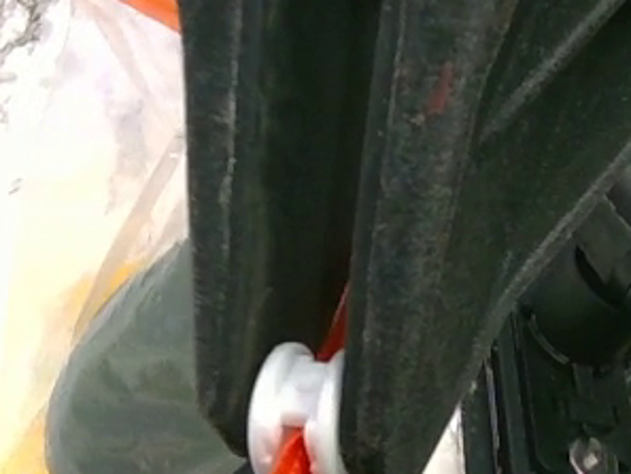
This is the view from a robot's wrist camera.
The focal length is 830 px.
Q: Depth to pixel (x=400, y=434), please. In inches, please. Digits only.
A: 3.1
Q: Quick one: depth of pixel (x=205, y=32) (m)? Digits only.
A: 0.079
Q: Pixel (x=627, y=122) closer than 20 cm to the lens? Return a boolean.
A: true
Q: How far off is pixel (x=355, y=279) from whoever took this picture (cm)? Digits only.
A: 7.8
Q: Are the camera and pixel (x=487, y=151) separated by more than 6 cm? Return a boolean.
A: true
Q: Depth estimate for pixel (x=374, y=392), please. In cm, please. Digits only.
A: 7.6
